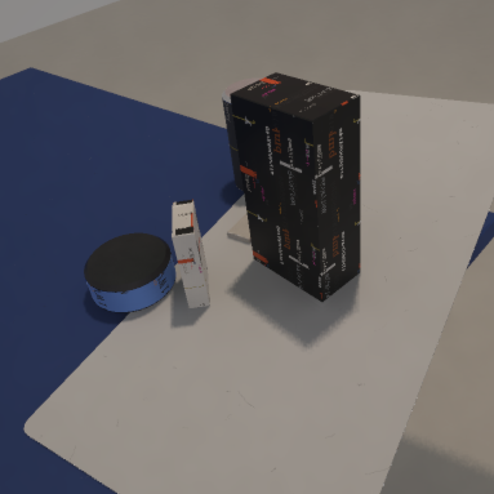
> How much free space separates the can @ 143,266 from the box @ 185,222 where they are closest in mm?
12
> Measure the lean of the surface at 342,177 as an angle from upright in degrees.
0
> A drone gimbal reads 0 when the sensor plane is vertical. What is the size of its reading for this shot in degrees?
39
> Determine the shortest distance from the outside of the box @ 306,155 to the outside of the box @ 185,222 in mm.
47
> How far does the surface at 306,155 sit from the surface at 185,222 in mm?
124
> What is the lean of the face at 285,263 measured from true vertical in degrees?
0
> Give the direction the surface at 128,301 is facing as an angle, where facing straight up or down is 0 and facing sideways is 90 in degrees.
90
